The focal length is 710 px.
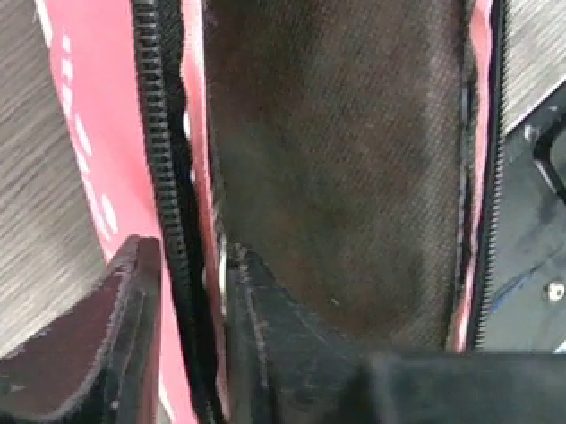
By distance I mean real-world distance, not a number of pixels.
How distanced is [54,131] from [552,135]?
0.225m

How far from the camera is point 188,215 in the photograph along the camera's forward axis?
0.129 metres

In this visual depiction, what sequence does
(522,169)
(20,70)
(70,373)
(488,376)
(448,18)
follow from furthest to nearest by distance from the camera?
(522,169) → (20,70) → (448,18) → (70,373) → (488,376)

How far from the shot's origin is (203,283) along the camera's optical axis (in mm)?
133

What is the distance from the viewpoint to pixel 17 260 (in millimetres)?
255

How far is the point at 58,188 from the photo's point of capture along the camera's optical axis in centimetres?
25.5

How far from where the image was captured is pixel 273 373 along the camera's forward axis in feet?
0.266

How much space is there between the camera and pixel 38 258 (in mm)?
258

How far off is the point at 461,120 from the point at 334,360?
0.278 feet

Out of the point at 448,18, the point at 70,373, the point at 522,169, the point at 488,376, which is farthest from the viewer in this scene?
the point at 522,169

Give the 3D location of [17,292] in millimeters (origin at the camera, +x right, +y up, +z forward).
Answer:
(-100, -30, 257)

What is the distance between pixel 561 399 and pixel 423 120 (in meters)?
0.125

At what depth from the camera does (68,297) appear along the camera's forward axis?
0.872 feet

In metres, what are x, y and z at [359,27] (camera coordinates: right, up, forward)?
(0.016, 0.040, 0.153)

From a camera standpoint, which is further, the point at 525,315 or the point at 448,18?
the point at 525,315

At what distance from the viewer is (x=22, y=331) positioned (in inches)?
10.27

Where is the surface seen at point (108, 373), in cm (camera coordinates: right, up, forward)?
(-2.0, -1.9, 8.0)

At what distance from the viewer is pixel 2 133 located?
243mm

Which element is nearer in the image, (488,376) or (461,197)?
(488,376)

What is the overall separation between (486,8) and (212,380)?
0.302 feet

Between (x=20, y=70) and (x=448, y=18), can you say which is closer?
(x=448, y=18)

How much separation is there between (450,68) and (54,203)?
0.532 feet
